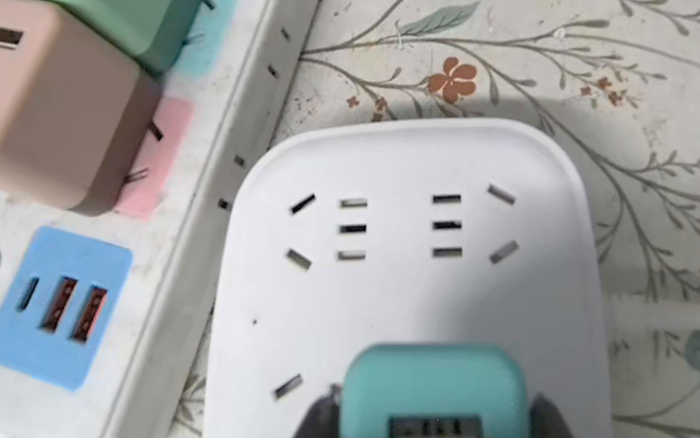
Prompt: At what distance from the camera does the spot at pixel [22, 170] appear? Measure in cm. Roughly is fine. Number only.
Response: 16

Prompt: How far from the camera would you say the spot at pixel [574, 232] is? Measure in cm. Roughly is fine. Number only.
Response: 15

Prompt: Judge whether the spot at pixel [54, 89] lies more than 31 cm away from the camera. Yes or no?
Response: No.

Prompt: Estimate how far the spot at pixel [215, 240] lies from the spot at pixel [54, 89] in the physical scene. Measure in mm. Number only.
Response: 59

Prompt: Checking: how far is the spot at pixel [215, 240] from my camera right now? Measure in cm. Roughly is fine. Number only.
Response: 19

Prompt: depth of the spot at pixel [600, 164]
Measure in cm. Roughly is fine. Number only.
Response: 18

